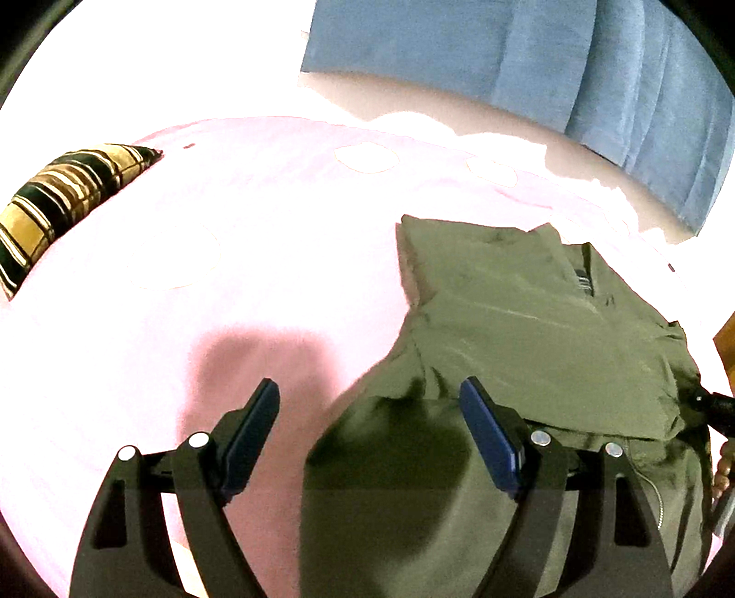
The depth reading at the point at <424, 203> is 357 mm.
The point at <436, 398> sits 166 mm from the camera.
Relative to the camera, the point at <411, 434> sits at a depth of 149 mm.
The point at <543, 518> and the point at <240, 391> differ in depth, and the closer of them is the point at <543, 518>.
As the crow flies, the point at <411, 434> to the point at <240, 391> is 108 mm.
